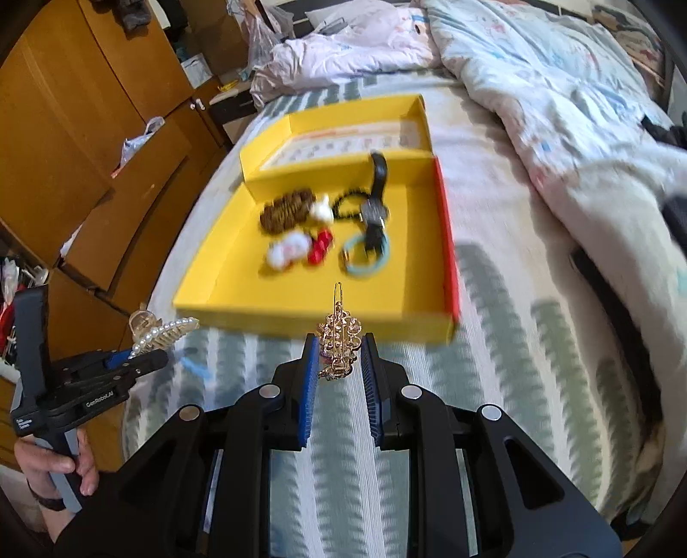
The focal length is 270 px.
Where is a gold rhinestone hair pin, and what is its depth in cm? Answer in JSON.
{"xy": [338, 344], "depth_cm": 12.6}
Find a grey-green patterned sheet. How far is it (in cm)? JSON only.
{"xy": [493, 365], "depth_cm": 21.7}
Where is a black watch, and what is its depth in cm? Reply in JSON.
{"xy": [373, 202], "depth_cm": 35.3}
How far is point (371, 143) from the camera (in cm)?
40.9
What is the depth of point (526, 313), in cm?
23.3
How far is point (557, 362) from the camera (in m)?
0.196
